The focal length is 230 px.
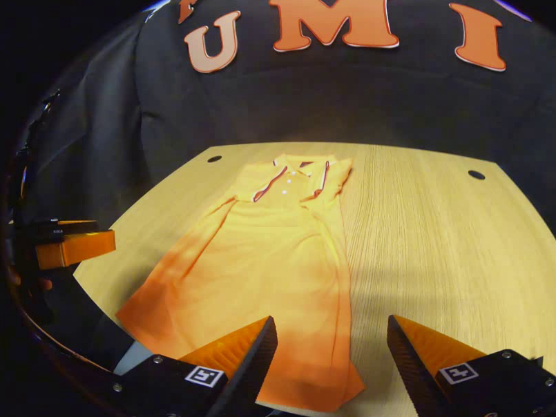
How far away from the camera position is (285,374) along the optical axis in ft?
0.547

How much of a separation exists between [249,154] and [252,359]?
2.451ft

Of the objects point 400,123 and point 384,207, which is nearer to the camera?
point 384,207

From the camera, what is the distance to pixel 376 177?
1.590 ft

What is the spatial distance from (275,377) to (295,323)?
78 mm

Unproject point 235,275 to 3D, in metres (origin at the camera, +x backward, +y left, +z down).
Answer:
(-0.299, 0.065, 0.106)

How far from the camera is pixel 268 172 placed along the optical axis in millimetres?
566

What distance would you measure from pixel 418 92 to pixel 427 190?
1.171 ft

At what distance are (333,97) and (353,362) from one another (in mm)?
729

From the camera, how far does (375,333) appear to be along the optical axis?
18.8 centimetres

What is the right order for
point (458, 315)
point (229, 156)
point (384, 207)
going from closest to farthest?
1. point (458, 315)
2. point (384, 207)
3. point (229, 156)

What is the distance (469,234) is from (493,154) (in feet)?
1.612

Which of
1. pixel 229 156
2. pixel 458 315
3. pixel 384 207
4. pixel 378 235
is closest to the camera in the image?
pixel 458 315

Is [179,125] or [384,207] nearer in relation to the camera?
[384,207]

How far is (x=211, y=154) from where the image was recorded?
2.791ft

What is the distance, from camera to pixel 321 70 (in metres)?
0.543

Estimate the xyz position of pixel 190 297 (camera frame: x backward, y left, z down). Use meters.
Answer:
(-0.276, 0.132, 0.138)

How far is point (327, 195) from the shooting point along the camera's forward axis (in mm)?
429

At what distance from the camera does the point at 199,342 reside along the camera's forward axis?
21.5 centimetres

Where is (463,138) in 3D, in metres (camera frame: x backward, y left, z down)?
(-0.477, -0.556, -0.275)

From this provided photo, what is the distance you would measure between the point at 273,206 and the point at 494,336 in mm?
440

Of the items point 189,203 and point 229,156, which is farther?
point 229,156

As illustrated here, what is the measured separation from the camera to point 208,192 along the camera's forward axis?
0.555 metres
